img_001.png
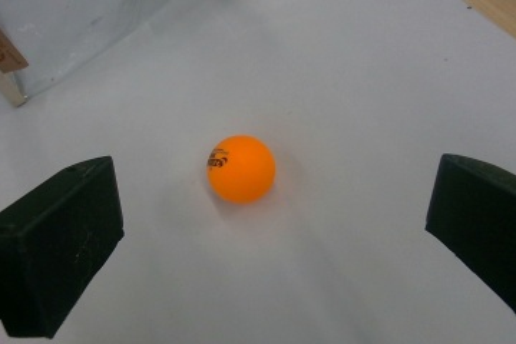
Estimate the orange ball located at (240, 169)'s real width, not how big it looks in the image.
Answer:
3.8 centimetres
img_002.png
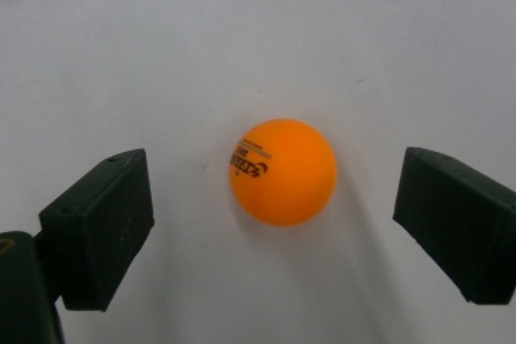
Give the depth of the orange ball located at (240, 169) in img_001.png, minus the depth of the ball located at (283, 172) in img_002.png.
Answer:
6.7 centimetres
